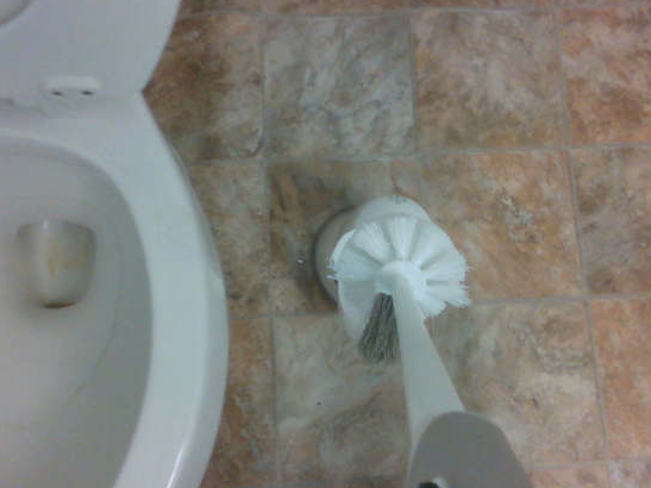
How far is pixel <277, 311> from where the picture was taken in cm? ~87.7 cm
Between pixel <102, 160> and pixel <257, 218>, which is nearer the lens? pixel <102, 160>
pixel <360, 89> further than 200 cm from cam
(yes/no) no
Between pixel <102, 160> and pixel <192, 64>, how far is it in cm? ~43.0 cm
